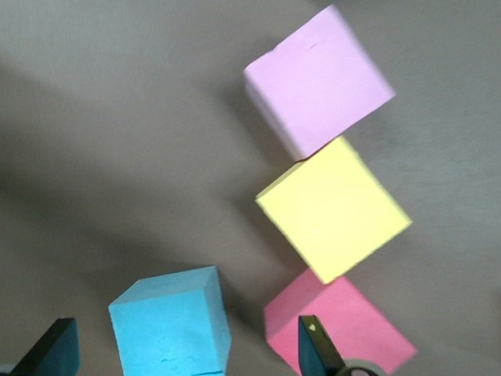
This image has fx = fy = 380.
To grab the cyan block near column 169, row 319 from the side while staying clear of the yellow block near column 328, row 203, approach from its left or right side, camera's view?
left
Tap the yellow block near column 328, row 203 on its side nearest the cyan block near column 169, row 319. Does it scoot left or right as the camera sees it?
right
